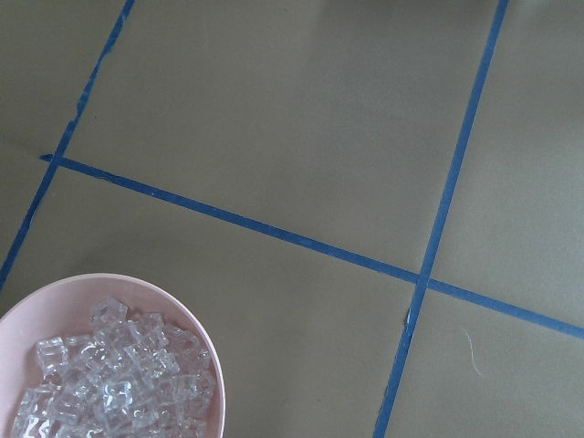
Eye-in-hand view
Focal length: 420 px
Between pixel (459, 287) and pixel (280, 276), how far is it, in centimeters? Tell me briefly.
Straight-line distance, pixel (280, 276) to pixel (459, 287): 17.7 centimeters.

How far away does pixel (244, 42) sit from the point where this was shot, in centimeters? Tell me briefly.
From the lens, pixel (244, 42) is about 47.1 centimeters away.

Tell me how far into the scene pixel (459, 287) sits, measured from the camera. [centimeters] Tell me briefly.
From where the picture was taken, pixel (459, 287) is about 41.6 centimeters away.

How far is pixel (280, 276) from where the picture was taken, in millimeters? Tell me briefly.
The range from the camera to pixel (280, 276) is 422 millimeters.

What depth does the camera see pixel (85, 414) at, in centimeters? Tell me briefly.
The camera sees pixel (85, 414) at a depth of 35.7 centimeters.

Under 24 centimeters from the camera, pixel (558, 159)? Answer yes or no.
No

